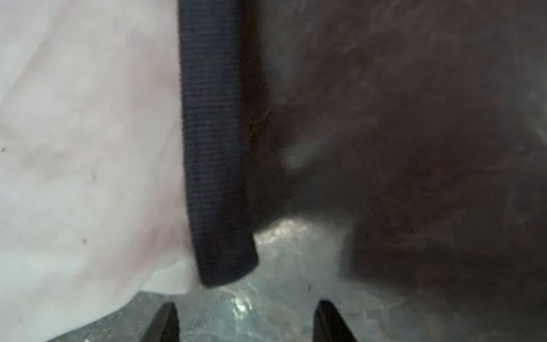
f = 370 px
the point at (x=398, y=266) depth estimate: 10.6 cm
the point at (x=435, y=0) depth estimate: 7.7 cm
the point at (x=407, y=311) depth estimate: 11.0 cm
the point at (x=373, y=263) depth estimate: 10.8 cm
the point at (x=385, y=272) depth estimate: 10.8 cm
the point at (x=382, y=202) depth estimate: 10.0 cm
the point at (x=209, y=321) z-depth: 14.0 cm
